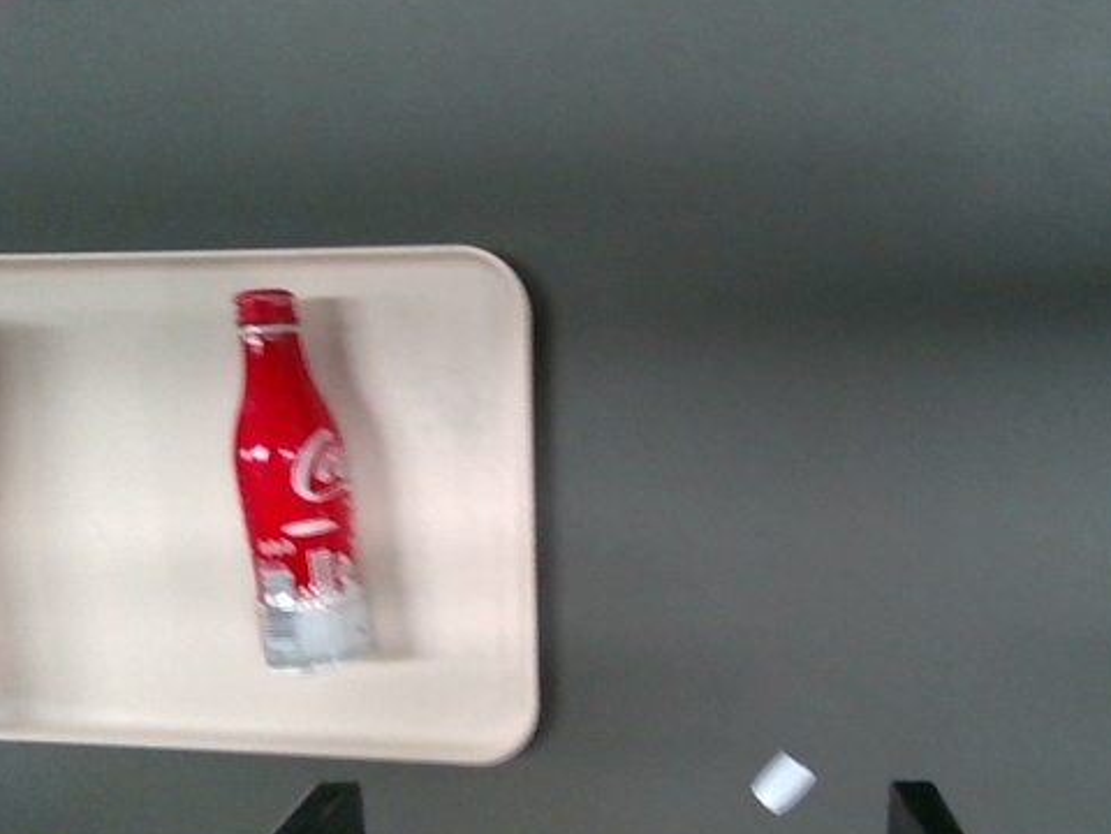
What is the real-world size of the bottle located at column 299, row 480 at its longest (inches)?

7.6 in

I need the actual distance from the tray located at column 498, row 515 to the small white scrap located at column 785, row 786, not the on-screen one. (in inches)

8.2 in

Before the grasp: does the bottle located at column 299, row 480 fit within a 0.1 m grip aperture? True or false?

True

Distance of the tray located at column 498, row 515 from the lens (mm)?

473 mm

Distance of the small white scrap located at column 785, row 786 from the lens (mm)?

471 mm

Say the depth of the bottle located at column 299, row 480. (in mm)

445 mm

